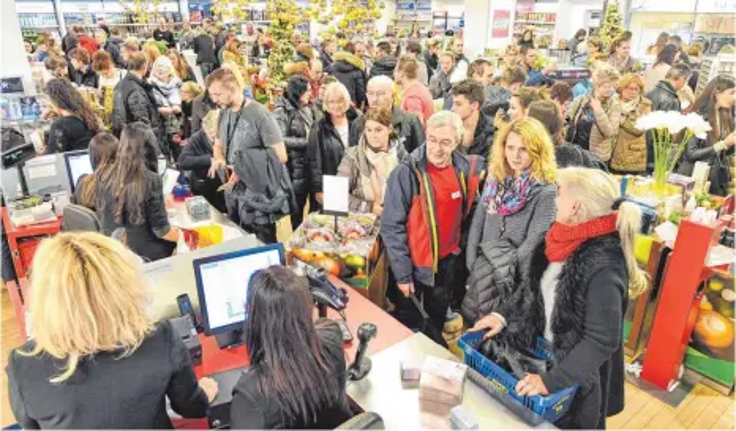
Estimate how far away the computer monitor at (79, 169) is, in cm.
413.7
